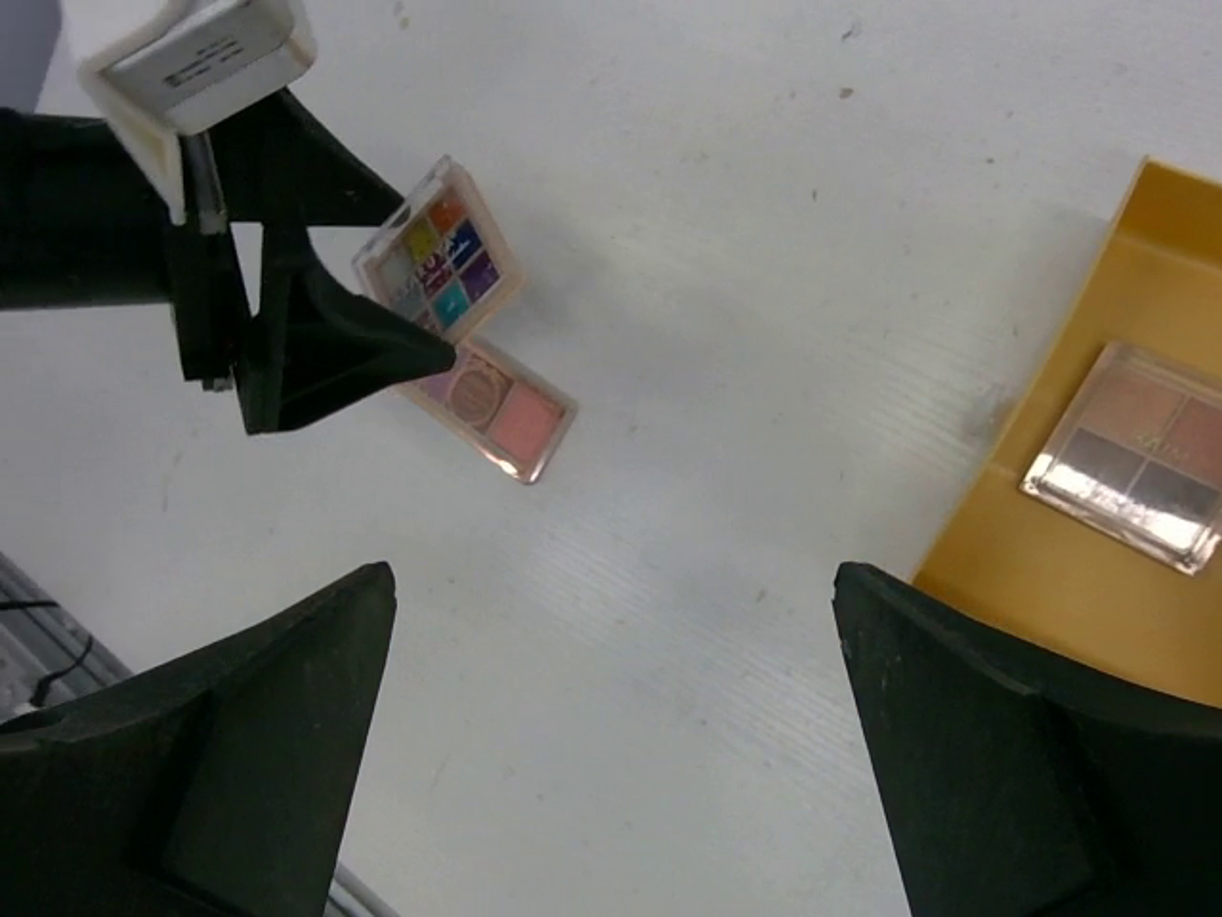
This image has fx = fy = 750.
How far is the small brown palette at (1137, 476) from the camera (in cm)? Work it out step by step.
Actual span ≈ 7.0 cm
Edges: (1109, 534), (1191, 370)
Apparent span = sqrt((1191 - 1109)^2 + (534 - 370)^2) = 183 px
Depth = focal length * actual span / apparent span = 750 * 7.0 / 183 = 28.7 cm
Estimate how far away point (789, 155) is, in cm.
34.6
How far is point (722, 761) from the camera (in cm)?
35.2
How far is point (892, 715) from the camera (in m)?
0.117
